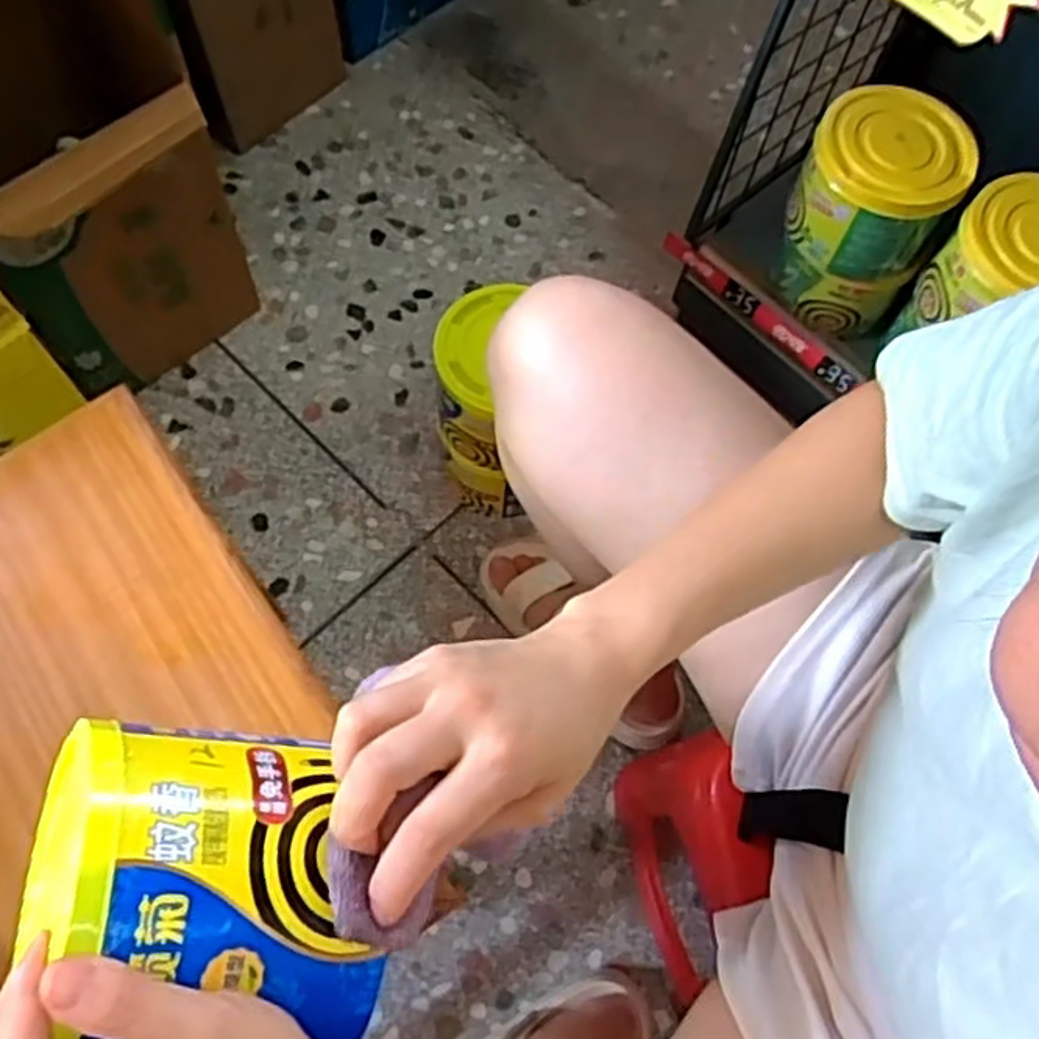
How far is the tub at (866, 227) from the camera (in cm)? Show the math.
Endpoints: (935, 98), (794, 315)
Real size ≈ 24.7 cm
Size in the image = √((935 - 794)² + (315 - 98)²) = 259 px
Focal length ≈ 920 px
Depth = focal length × real size / size in the image = 920 × 24.7 / 259 = 87.7 cm
